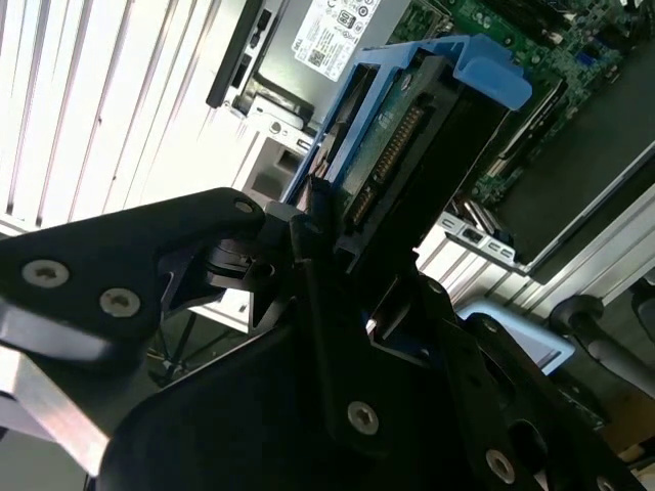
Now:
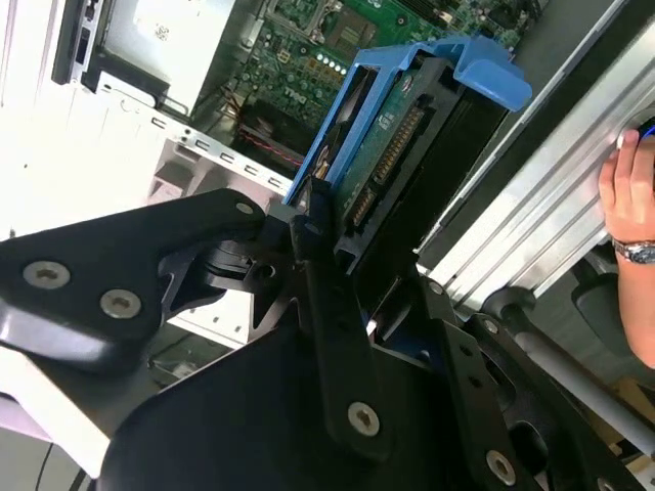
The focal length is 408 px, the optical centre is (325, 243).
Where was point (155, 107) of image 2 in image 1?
[302, 130]
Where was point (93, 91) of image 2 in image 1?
[244, 114]
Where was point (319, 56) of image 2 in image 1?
hidden
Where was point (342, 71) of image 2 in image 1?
hidden
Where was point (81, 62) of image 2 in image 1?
[236, 87]
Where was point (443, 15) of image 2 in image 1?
[554, 36]
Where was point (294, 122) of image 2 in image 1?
hidden
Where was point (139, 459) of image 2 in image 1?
on the gripper
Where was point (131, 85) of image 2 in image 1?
[283, 109]
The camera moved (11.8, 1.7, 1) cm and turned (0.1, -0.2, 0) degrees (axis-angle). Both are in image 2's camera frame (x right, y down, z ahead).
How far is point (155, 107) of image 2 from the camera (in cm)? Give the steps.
In image 1: (302, 130)
Lens distortion: small
With the camera's turn undone = (302, 130) rotated by (-0.1, 0.2, 0) degrees = (303, 131)
Parallax in x = 303 - 155 = 148 px
Pixels from centre = 303 - 325 = -22 px
Depth = (focal length * move right - pixels from centre * move ahead) / parallax = (408 * 11.8 - (-22) * 1) / 148 = (4814.4 - (-22)) / 148 = 4836.4 / 148 = 32.7 cm
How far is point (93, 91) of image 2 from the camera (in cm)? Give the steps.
In image 1: (244, 114)
Lens distortion: small
With the camera's turn undone = (244, 114) rotated by (-0.1, 0.2, 0) degrees = (246, 115)
Parallax in x = 246 - 93 = 153 px
Pixels from centre = 246 - 325 = -79 px
Depth = (focal length * move right - pixels from centre * move ahead) / parallax = (408 * 11.8 - (-79) * 1) / 153 = (4814.4 - (-79)) / 153 = 4893.4 / 153 = 32.0 cm
